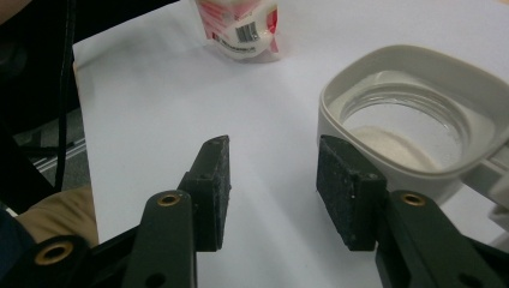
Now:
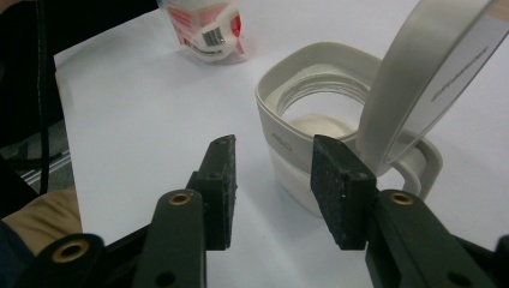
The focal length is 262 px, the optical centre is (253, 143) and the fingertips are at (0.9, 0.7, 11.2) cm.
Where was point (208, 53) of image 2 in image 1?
[239, 49]
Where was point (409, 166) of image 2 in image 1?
out of view
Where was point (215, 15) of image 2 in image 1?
[252, 8]
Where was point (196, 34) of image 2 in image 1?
[228, 28]
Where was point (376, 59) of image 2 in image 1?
[476, 69]
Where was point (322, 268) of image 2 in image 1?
out of view
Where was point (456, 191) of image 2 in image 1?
out of view
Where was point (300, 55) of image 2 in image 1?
[370, 59]
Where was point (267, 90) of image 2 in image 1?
[331, 96]
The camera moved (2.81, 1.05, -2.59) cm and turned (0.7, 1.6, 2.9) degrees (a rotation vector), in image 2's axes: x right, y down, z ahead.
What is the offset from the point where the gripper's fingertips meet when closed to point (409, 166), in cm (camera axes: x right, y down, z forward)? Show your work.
Same point in image 1: out of view, so can't triangulate
Depth ≈ 13.0 cm
Right of the camera = (x − centre x) × depth / focal length = (409 − 253) × 13.0 / 262 = 7.7 cm
Down from the camera = (y − centre y) × depth / focal length = (166 − 143) × 13.0 / 262 = 1.1 cm
From the fingertips = (right, down, depth) − fingertips = (7.7, 1.1, 13.0) − (0.9, 0.7, 11.2) = (6.8, 0.4, 1.8) cm
Would the fingertips close on that exact spot? no
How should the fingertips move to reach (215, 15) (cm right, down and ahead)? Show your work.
Same point in image 1: (252, 8)
Lens distortion: small
Corrected for the turn = (252, 8) rotated by (-0.7, -1.6, -2.9) degrees = (238, 12)
Disparity in x = 238 − 215 = 23 px
Pixels from centre = 238 − 253 = -15 px
Depth = (focal length × move right − pixels from centre × move ahead) / disparity = (262 × 2.81 − (-15) × (-2.59)) / 23 = (736.22 − 38.85) / 23 = 697.37 / 23 = 30.3 cm
Right of the camera ≈ -4.5 cm
Down from the camera ≈ -15.0 cm
From the fingertips = (right, down, depth) − fingertips = (-4.5, -15.0, 30.3) − (0.9, 0.7, 11.2) = (-5.4, -15.7, 19.1) cm
Would the fingertips close on that exact spot? no
